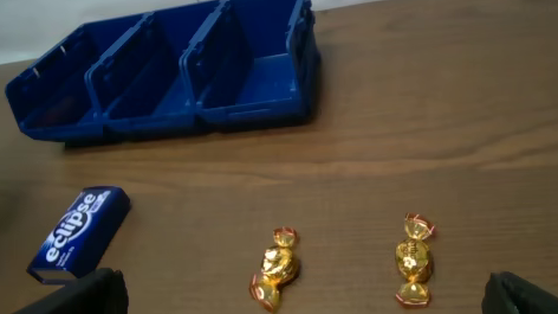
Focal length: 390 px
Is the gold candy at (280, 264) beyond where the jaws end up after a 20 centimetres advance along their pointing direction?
No
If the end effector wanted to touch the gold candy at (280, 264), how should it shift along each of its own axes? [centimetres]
Left: 2.0 centimetres, then down: 10.1 centimetres, then forward: 10.7 centimetres
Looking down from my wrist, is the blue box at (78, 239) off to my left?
Yes
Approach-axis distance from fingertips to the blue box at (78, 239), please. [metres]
0.141 metres
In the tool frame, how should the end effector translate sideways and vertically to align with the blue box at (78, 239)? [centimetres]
Left: 17.1 centimetres, then down: 11.4 centimetres
